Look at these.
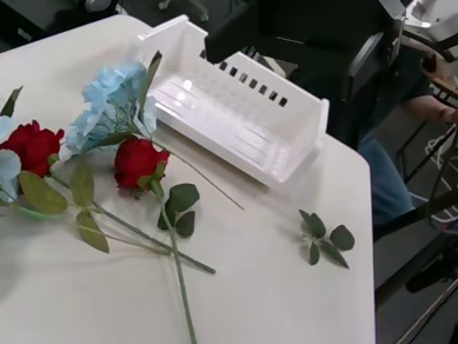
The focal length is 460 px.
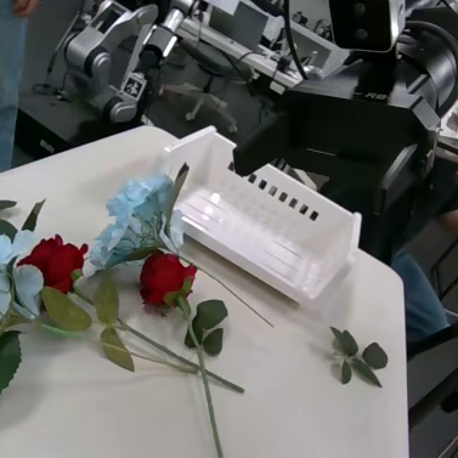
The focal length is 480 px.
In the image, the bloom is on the left.
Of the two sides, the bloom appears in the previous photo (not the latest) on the left.
